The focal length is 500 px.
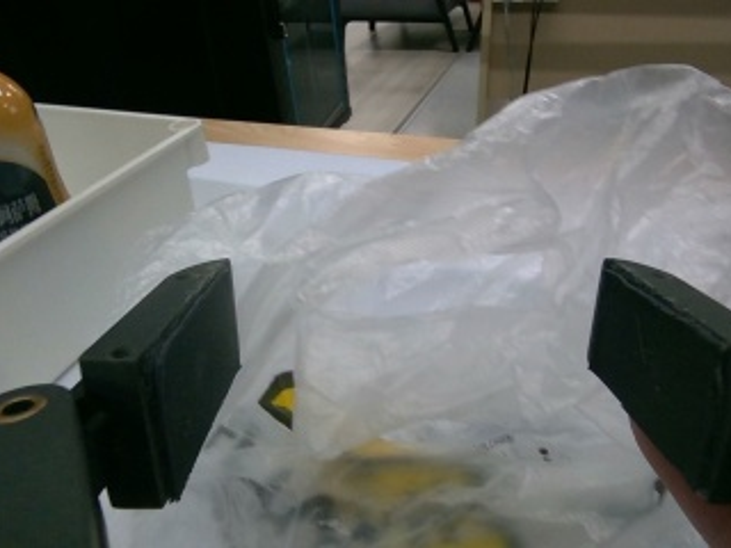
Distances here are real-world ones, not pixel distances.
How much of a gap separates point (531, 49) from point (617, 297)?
4.662 ft

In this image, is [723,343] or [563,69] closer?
[723,343]

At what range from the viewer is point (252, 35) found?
1400 millimetres

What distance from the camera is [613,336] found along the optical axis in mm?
96

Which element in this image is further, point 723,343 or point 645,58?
point 645,58

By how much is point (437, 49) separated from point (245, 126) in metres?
2.908

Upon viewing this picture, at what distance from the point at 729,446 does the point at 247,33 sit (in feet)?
5.080

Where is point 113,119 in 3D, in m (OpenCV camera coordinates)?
(-0.168, -0.103, 0.337)

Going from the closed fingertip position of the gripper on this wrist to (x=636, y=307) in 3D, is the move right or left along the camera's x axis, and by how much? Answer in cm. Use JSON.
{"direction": "right", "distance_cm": 3.6}

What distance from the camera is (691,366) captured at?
7.5cm

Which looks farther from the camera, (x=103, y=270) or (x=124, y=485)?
(x=103, y=270)

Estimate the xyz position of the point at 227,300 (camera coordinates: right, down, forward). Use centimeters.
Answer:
(-2.7, 0.5, 9.8)

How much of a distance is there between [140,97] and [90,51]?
6.41 inches

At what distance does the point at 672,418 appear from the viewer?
0.079 meters

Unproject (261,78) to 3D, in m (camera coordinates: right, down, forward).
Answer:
(-0.303, -0.574, 1.468)

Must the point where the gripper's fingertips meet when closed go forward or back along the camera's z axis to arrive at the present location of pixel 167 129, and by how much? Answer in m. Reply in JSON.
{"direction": "forward", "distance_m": 0.206}

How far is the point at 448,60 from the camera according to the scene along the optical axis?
9.438 ft

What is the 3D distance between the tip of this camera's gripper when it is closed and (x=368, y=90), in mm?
2670

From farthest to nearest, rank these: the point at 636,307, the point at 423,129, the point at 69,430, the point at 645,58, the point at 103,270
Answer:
the point at 423,129 > the point at 645,58 > the point at 103,270 > the point at 636,307 > the point at 69,430

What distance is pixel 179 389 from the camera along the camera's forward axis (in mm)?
75

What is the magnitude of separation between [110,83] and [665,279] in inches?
63.61

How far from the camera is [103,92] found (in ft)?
4.585

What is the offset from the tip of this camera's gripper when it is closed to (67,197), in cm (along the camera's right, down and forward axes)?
(-16.7, -4.8, 14.8)

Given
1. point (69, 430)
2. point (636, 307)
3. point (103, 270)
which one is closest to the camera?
point (69, 430)

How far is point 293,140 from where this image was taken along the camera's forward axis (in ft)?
1.683

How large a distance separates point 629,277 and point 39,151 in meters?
0.254

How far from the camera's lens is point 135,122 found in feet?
1.076
